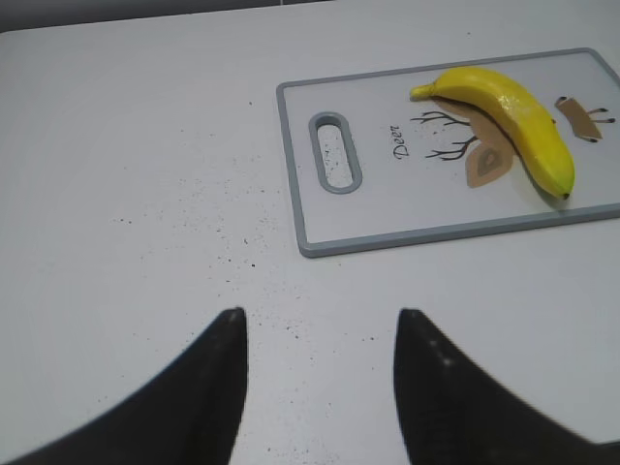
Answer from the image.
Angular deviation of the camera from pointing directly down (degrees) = 35°
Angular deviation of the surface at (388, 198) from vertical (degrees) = 89°
